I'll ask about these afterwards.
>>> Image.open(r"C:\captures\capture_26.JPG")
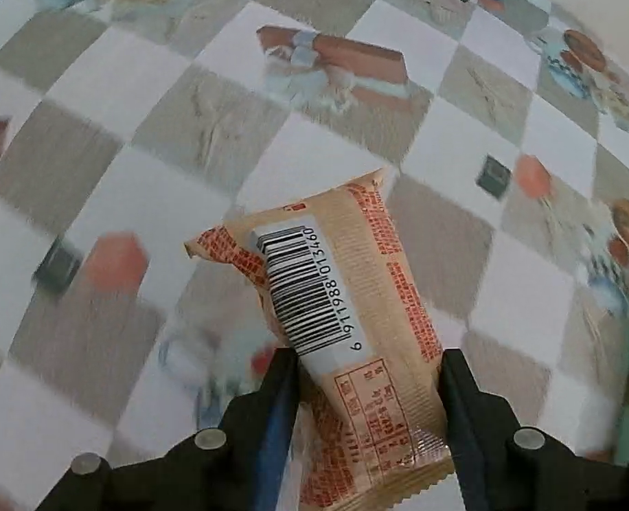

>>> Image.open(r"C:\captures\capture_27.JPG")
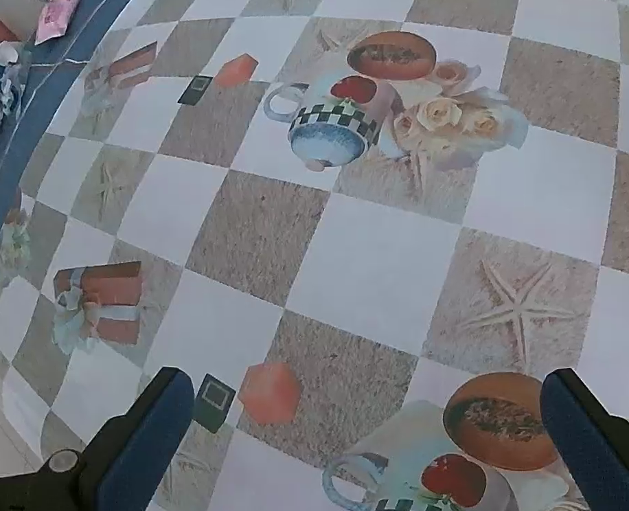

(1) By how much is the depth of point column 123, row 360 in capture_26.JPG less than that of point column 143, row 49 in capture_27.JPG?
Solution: 14.1 centimeters
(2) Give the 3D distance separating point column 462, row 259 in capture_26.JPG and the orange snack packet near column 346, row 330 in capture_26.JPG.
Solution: approx. 13.3 centimeters
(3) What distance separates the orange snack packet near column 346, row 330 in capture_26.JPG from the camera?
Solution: approx. 9.9 centimeters
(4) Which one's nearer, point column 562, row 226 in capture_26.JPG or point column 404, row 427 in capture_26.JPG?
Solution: point column 404, row 427 in capture_26.JPG
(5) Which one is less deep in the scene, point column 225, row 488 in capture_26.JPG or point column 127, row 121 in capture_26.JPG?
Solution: point column 225, row 488 in capture_26.JPG
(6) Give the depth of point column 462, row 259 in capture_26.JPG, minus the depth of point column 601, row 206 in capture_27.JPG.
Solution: 5.6 centimeters
